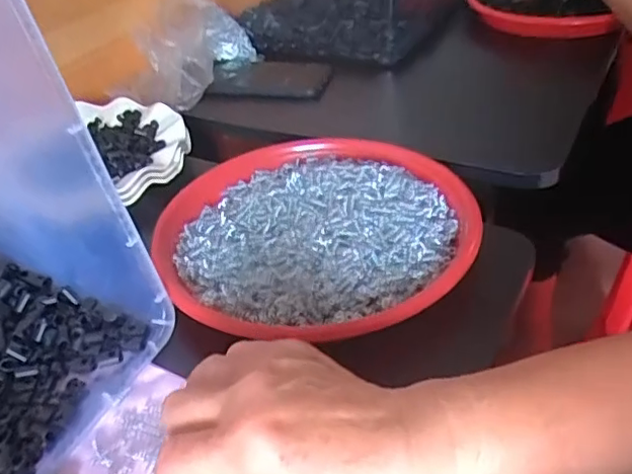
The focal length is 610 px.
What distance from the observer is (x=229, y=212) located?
492 mm

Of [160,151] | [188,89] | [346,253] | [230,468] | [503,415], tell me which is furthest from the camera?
[188,89]

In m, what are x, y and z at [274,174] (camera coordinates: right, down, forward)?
(-0.036, -0.054, 0.532)

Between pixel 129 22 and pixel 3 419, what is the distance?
19.38 inches

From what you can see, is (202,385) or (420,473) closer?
(420,473)

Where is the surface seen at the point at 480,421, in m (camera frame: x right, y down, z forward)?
(0.072, 0.081, 0.267)

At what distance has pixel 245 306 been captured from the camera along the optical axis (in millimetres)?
406

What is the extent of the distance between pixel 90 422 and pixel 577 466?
0.873ft

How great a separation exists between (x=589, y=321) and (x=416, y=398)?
1.36 meters

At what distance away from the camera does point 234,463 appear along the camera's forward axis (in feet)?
0.79

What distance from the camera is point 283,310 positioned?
397 millimetres

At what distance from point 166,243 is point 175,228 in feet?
0.06

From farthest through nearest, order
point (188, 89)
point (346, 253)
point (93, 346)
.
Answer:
point (188, 89) → point (346, 253) → point (93, 346)

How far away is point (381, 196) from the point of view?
46.9 cm

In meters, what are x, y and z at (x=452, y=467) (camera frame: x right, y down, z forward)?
(0.058, 0.098, 0.258)

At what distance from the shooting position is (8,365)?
1.240 feet

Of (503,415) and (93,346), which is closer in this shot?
(503,415)

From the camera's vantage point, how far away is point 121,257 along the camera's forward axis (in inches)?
15.41

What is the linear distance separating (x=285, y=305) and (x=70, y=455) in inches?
5.99

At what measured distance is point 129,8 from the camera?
68.3 centimetres

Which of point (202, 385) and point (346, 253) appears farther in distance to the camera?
point (346, 253)

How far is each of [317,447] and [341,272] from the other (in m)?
0.19

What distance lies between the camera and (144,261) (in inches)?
15.33
